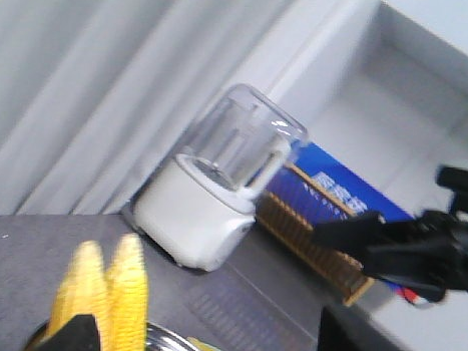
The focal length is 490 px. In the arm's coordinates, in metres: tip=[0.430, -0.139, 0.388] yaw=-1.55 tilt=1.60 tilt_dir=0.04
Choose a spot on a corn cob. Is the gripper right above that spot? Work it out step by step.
Corn cob: at (125, 275)
Spot straight below the gripper: below the picture
Offset right in the picture: about 0.014 m
Offset up in the picture: about 0.252 m
Picture right, in the arm's axes = (cos(yaw), sin(yaw)) = (cos(-1.55), sin(-1.55)) = (0.021, -1.000)
Picture up, in the arm's axes = (-sin(yaw), cos(yaw)) = (1.000, 0.021)
Move = offset right * picture right + offset up * picture up = 0.014 * (0.021, -1.000) + 0.252 * (1.000, 0.021) = (0.252, -0.009) m
New position = tip + move = (0.430, -0.139) + (0.252, -0.009) = (0.682, -0.148) m
Distance to move = sqrt(0.252^2 + (-0.009)^2) = 0.252 m
Lined up (within 0.02 m)? 0.252 >= 0.02, so no
